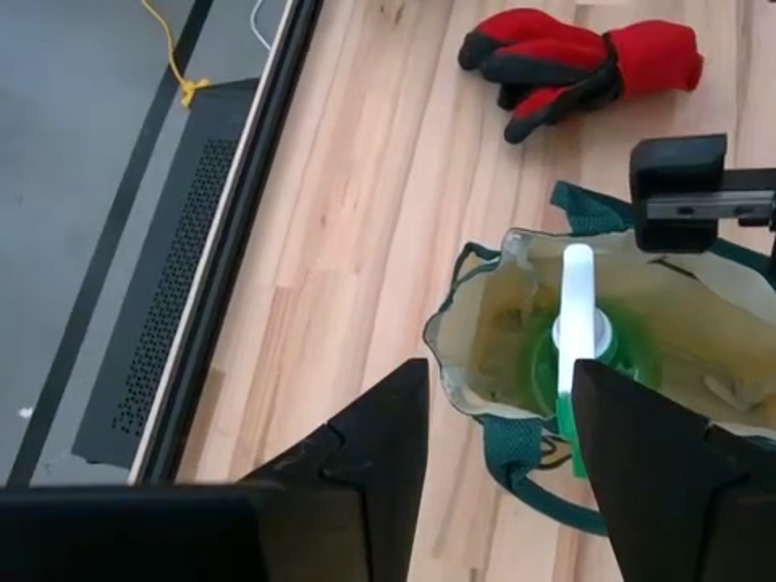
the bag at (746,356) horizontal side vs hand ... right
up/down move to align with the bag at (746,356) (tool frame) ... down by 5.8 cm
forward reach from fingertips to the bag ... 13.0 cm
